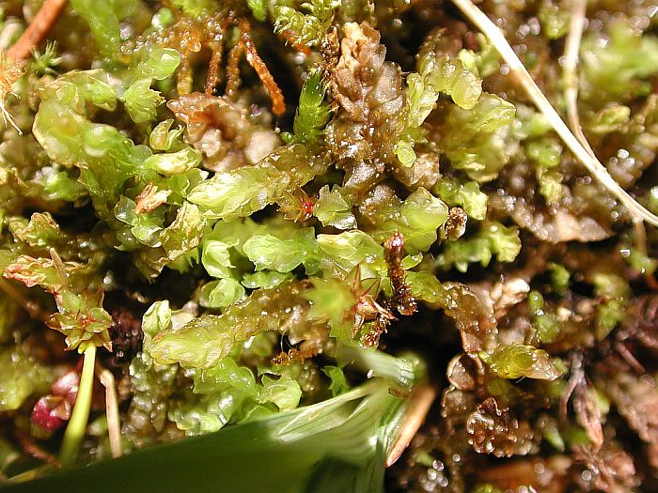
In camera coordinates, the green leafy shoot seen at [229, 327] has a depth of 5.0 cm.
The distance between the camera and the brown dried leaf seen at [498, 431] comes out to 5.3 cm.
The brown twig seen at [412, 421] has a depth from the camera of 5.3 cm.
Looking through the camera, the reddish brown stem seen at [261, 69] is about 5.3 cm away.
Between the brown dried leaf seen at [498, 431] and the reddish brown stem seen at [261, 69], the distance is 2.6 cm.
